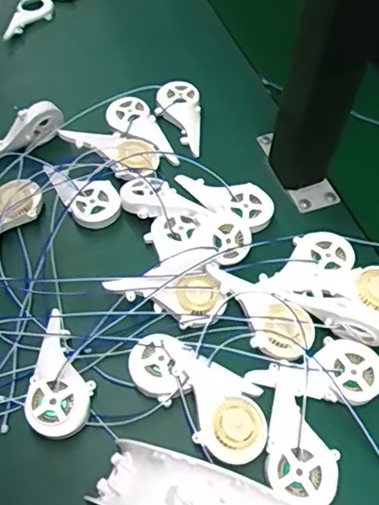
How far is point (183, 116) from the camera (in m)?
0.54
